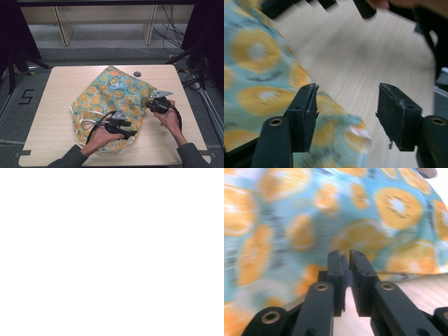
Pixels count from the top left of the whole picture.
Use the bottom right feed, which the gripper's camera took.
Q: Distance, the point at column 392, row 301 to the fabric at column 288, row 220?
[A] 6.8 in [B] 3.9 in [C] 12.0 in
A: [B] 3.9 in
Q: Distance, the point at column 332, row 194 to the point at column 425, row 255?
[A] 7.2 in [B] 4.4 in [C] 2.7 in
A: [B] 4.4 in
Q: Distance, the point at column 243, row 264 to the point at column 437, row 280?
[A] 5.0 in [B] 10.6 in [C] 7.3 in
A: [C] 7.3 in
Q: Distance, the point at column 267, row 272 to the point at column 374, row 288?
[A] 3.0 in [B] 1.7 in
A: [A] 3.0 in
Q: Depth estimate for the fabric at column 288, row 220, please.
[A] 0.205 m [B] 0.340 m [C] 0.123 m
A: [C] 0.123 m
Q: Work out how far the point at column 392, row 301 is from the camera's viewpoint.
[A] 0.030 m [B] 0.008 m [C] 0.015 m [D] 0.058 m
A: [D] 0.058 m
